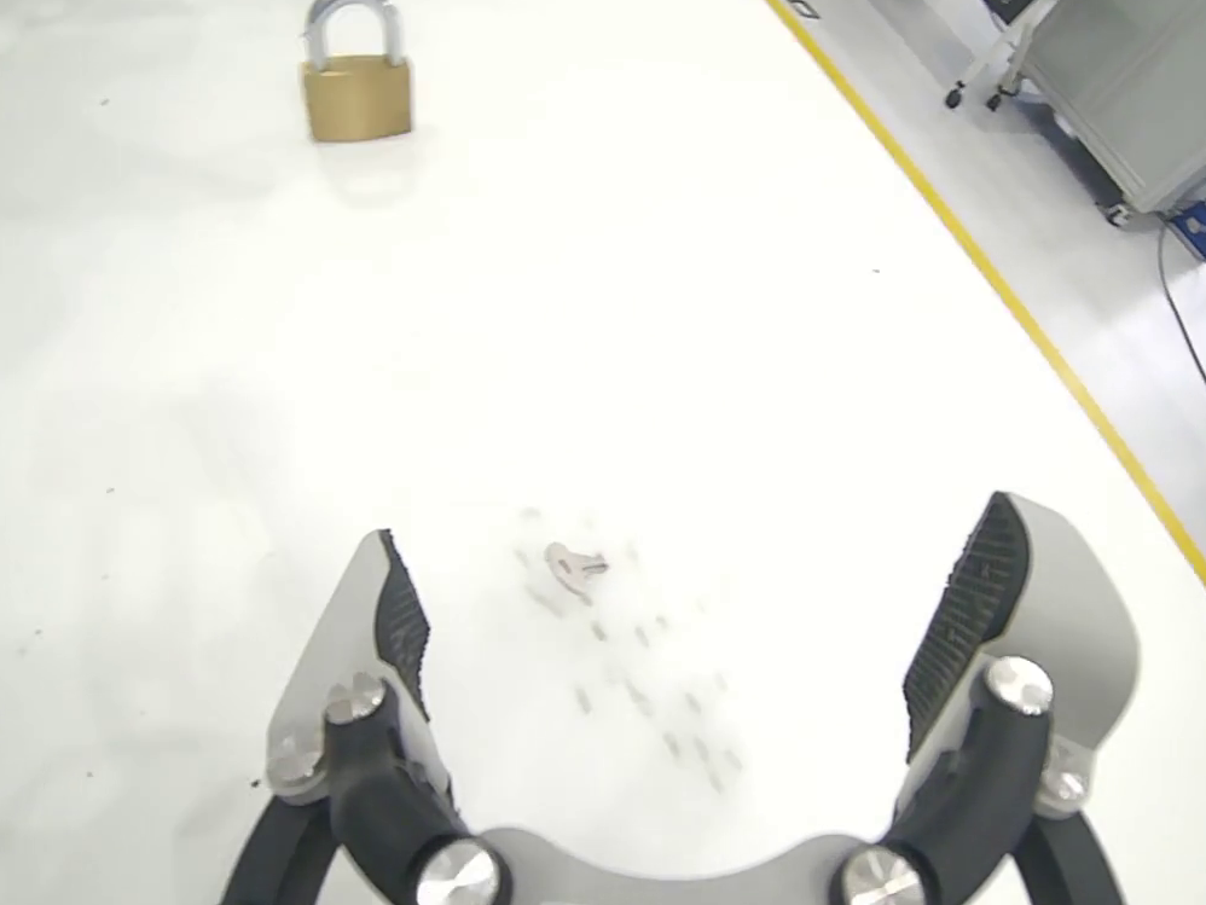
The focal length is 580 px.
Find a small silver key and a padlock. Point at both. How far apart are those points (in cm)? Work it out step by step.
Small silver key: pixel (573, 567), depth ≈ 20.5 cm
Padlock: pixel (355, 87), depth ≈ 23.2 cm
Difference across the image ≈ 22.0 cm
Depth difference = 23.2 - 20.5 = 2.7 cm
Distance = √(difference across the image² + depth difference²) = √(22.0² + 2.7²) = 22.2 cm
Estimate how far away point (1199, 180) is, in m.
2.304
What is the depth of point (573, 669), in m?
0.192
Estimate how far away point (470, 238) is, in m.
0.248
